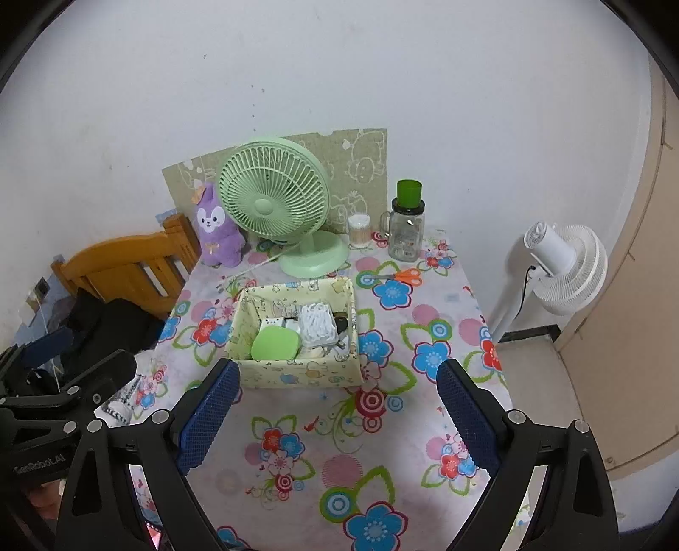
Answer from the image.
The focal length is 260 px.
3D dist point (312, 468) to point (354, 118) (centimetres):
67
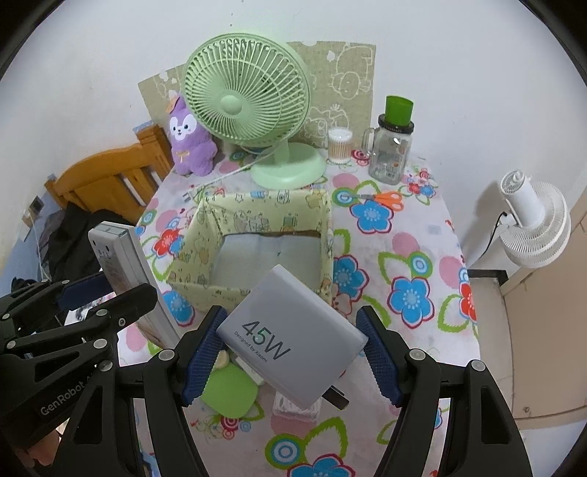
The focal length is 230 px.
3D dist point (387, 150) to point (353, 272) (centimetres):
25
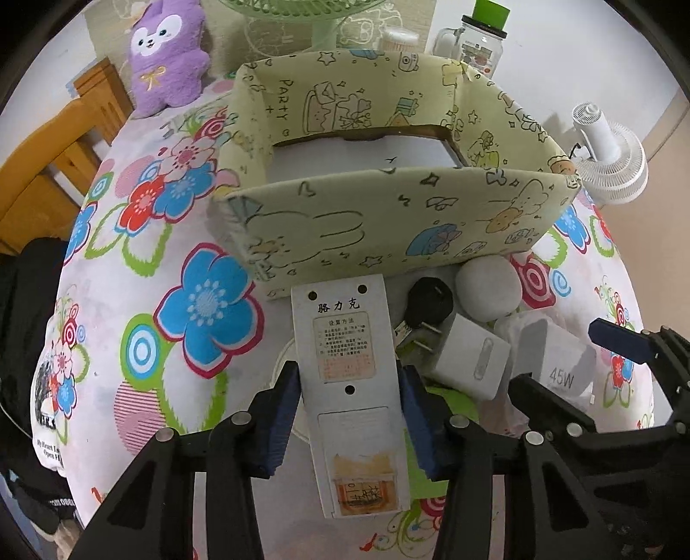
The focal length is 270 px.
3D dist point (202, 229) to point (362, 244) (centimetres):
14
